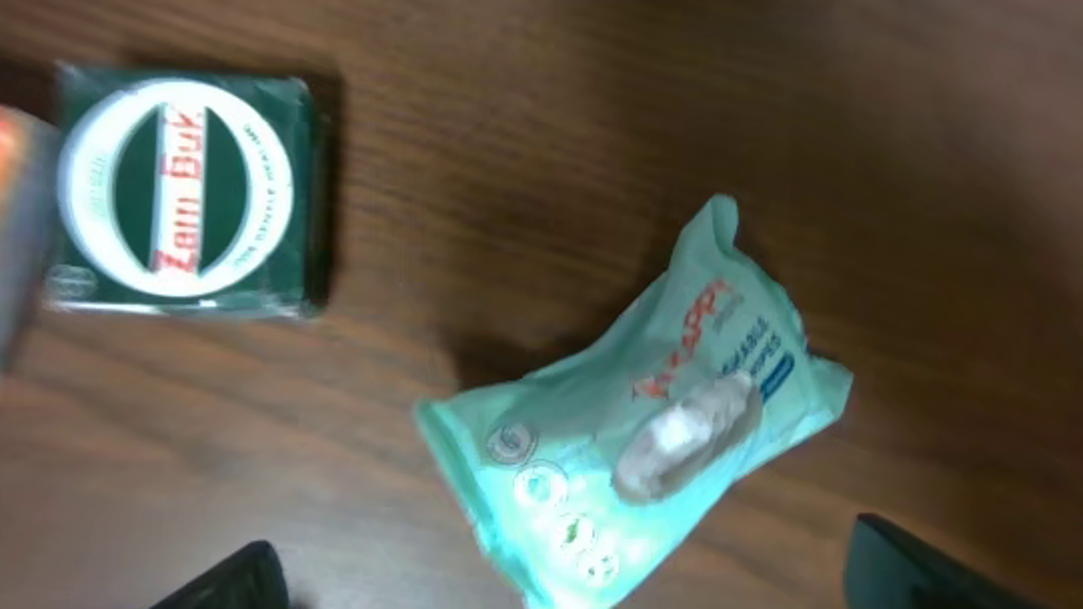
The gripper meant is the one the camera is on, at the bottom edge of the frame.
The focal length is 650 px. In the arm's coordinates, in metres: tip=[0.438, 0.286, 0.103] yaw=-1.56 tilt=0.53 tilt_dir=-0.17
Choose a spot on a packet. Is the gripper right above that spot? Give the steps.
Packet: at (591, 453)
Where the gripper would land: (521, 513)
Error right in the image ≈ 0.018 m
Error up in the image ≈ 0.015 m
Image right, in the arm's axes = (cos(yaw), sin(yaw)) = (cos(-1.56), sin(-1.56)) = (0.011, -1.000)
Image up, in the arm's axes = (-sin(yaw), cos(yaw)) = (1.000, 0.011)
Move = error right * image right + error up * image up = 0.018 * (0.011, -1.000) + 0.015 * (1.000, 0.011) = (0.015, -0.018) m
Goal = tip + move = (0.438, 0.286) + (0.015, -0.018) = (0.453, 0.268) m
Distance to move = sqrt(0.015^2 + (-0.018)^2) = 0.023 m
Lined up (within 0.02 m)? 0.023 >= 0.02, so no
